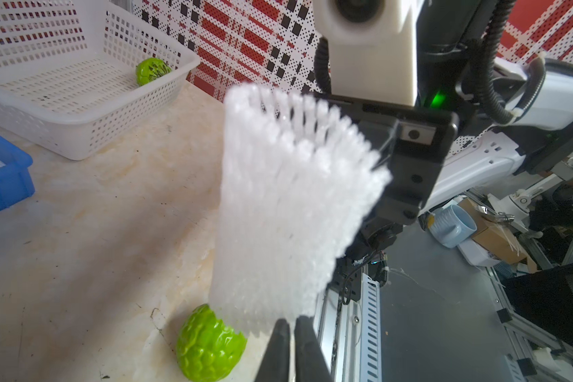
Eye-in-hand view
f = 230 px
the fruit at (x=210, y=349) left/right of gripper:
left
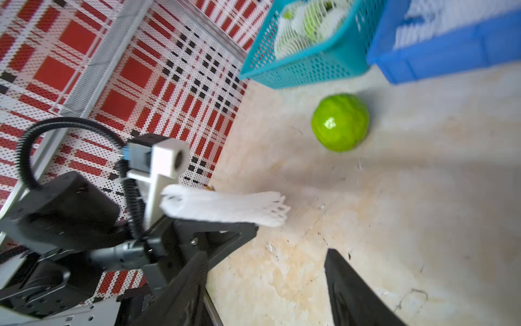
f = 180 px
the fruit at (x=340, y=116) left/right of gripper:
right
